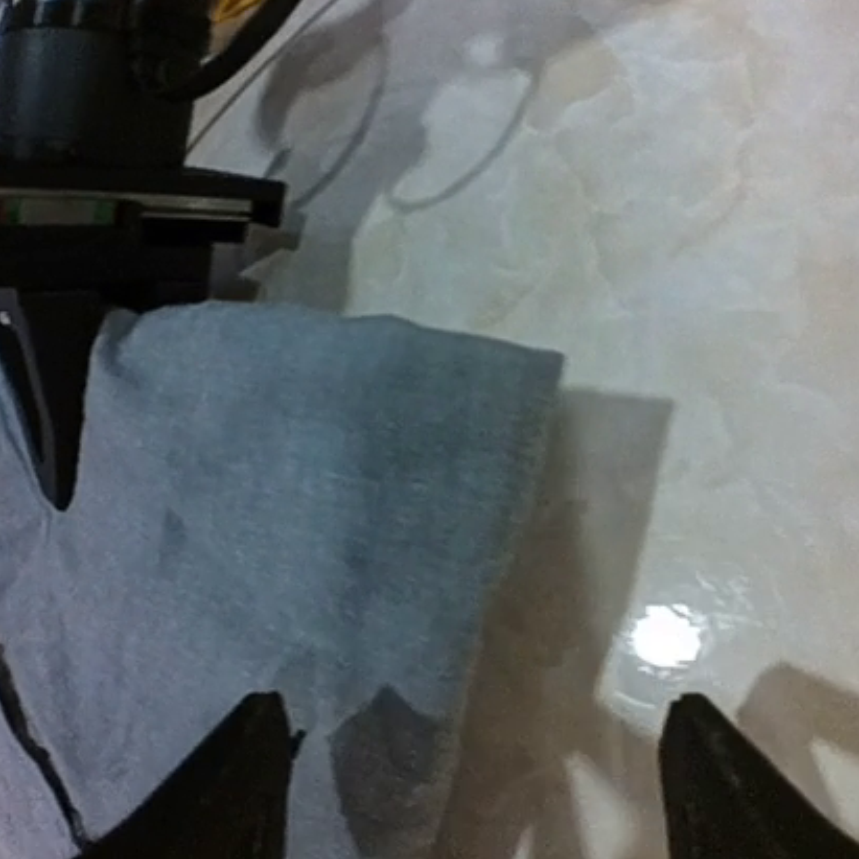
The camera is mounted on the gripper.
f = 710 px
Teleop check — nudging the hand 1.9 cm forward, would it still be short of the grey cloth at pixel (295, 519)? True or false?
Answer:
true
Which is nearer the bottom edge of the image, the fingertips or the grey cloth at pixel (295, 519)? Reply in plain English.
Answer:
The fingertips are nearer the bottom of the image than the grey cloth at pixel (295, 519).
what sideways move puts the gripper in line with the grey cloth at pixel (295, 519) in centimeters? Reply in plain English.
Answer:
Measured sideways from the fingers, the position of the grey cloth at pixel (295, 519) is 3.5 cm to the left.
